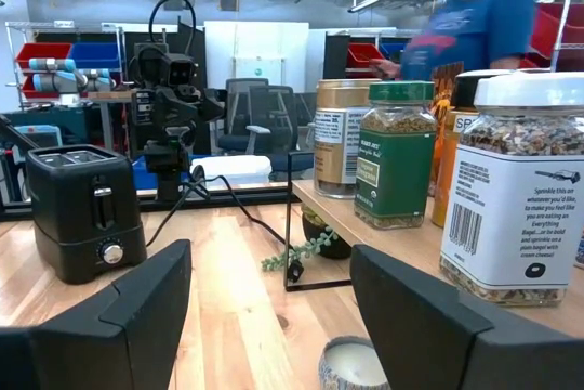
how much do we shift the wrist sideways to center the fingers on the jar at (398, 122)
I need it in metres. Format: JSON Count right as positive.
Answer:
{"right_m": 0.099}
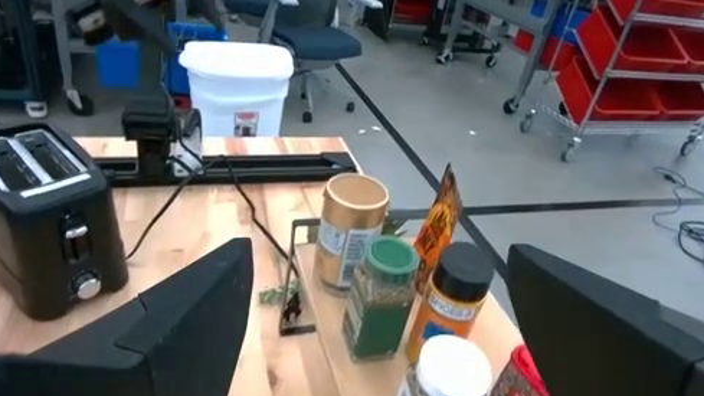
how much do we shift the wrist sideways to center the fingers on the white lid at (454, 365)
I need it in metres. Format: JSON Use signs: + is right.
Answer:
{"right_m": 0.059}
